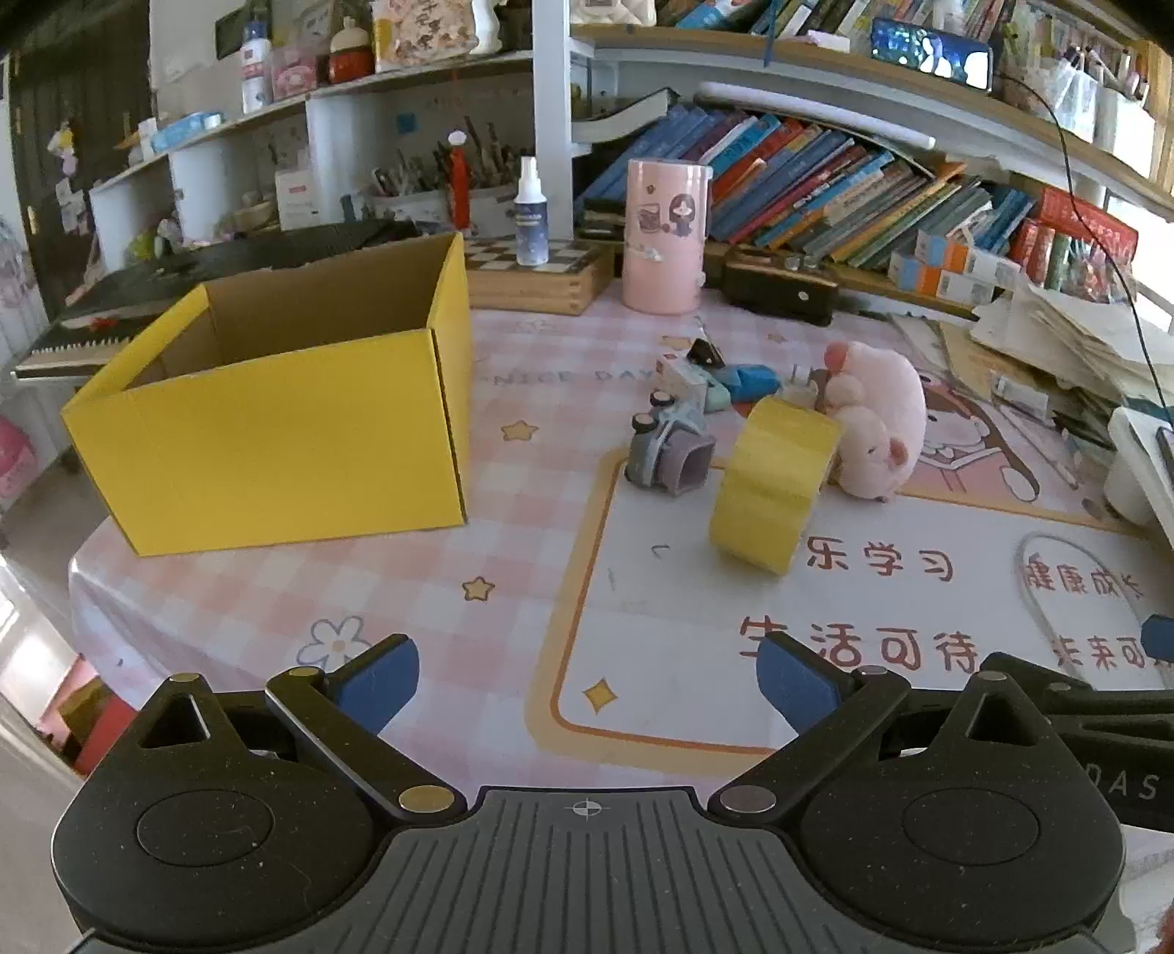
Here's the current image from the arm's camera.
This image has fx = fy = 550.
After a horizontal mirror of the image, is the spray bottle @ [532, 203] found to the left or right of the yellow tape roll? right
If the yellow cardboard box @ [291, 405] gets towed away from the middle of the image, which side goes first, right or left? left
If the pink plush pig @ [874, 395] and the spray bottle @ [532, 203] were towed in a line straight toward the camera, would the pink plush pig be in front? yes
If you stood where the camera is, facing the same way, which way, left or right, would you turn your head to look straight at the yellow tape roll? right
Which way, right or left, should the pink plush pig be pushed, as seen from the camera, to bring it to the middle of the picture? left
